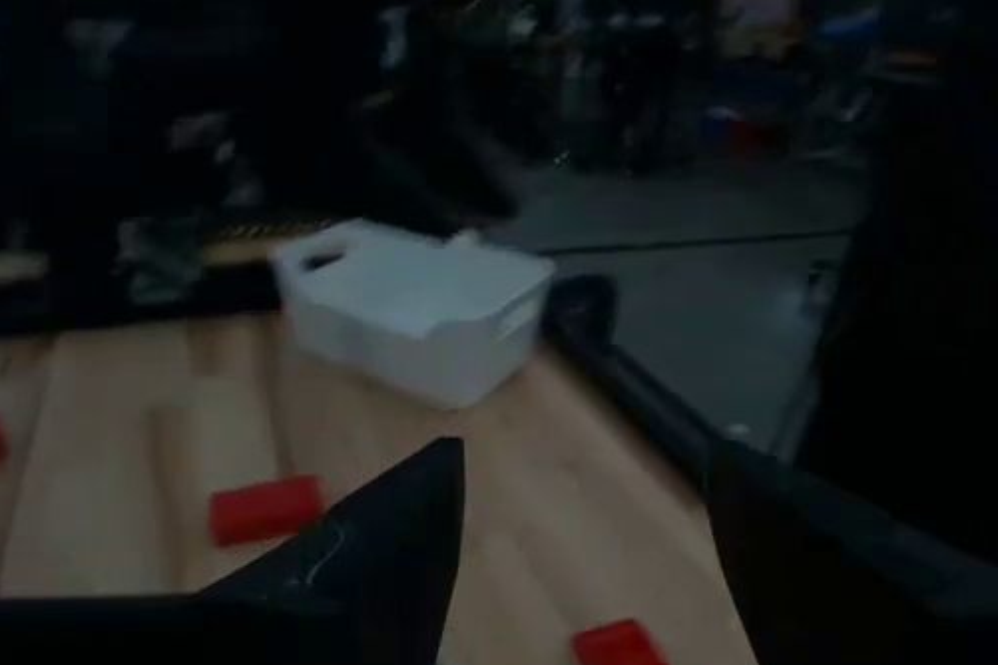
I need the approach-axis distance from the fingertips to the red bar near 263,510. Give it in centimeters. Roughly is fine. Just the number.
21
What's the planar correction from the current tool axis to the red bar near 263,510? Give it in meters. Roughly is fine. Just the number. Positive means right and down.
-0.16, 0.15
